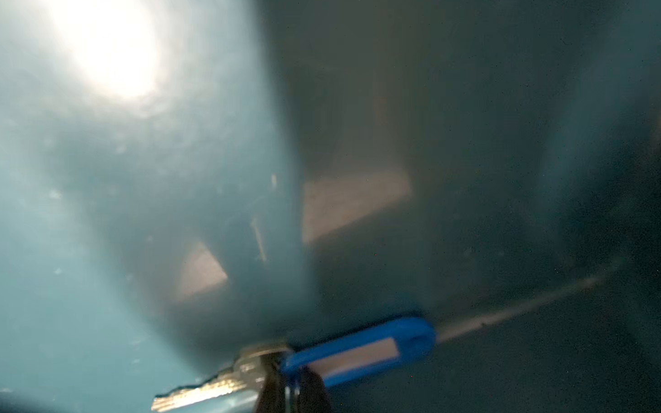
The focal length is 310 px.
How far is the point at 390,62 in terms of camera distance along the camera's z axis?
0.169 ft

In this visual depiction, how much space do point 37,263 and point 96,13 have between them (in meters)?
0.047

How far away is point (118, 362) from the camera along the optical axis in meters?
0.082

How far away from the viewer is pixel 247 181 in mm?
57

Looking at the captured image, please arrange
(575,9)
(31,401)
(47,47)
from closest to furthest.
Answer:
(47,47) < (575,9) < (31,401)

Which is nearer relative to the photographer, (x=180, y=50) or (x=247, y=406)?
(x=180, y=50)

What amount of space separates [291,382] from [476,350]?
0.192ft

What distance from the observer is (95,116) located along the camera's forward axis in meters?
0.041

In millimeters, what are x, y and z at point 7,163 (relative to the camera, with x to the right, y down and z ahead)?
(-50, -6, 41)

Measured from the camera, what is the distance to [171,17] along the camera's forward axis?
0.126ft

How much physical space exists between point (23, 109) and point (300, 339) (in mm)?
82

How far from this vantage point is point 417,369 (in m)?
0.101

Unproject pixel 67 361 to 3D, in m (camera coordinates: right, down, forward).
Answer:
(-0.073, 0.040, 0.076)

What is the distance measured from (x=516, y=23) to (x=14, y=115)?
0.078m

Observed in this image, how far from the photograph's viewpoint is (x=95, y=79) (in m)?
0.039

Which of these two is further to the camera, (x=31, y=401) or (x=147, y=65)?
(x=31, y=401)

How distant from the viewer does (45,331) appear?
66 millimetres

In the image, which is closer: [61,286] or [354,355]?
[61,286]

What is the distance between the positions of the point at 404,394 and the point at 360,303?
31mm

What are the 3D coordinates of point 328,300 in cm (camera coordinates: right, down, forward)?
(-0.1, 2.5, 8.7)

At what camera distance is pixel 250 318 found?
0.083m

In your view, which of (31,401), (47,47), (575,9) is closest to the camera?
(47,47)

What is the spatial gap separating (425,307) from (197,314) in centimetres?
6.9
